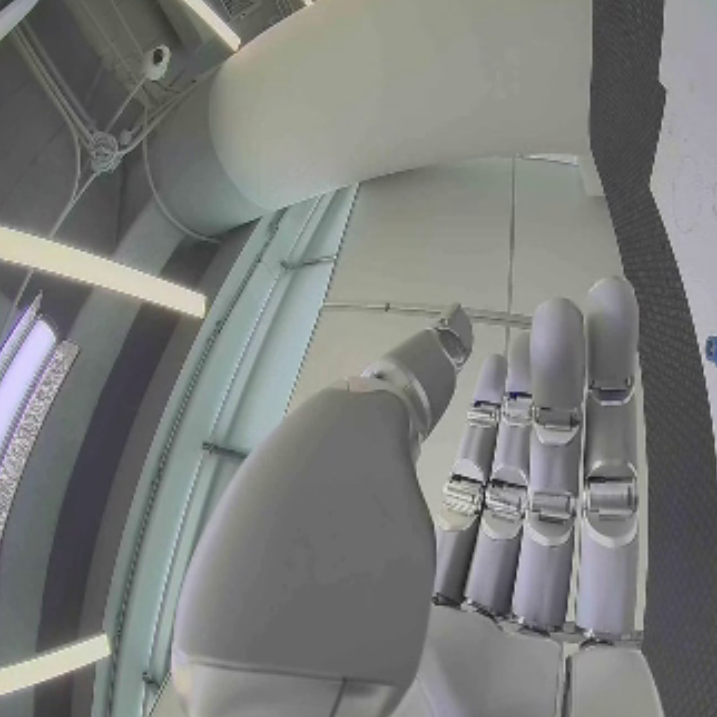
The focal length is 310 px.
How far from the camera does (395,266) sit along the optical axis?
4.845 ft

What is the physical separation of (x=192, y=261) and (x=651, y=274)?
87.29 inches

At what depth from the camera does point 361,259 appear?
1.590m

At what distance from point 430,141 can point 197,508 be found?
187.0cm

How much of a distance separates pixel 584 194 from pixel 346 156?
3.690ft

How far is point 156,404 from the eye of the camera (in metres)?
1.585

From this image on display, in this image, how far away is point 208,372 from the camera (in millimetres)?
1747

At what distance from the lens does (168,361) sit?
1.689 meters

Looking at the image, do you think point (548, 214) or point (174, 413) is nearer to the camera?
point (548, 214)

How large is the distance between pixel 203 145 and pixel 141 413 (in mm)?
1244

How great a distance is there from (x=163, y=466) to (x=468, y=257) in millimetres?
1853

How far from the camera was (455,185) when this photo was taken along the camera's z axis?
5.032 feet

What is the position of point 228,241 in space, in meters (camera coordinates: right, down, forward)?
(-0.852, -0.627, 1.904)

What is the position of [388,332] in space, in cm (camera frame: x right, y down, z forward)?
(13.0, -9.1, 134.2)

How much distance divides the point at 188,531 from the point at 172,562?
0.217m

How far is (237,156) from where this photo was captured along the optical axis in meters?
1.372

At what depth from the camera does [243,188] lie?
1.510 m

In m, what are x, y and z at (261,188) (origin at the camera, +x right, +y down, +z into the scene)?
(-0.503, -0.706, 1.486)

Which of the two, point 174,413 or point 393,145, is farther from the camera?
point 174,413

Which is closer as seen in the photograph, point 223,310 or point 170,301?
point 170,301

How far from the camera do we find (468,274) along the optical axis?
1.281 meters
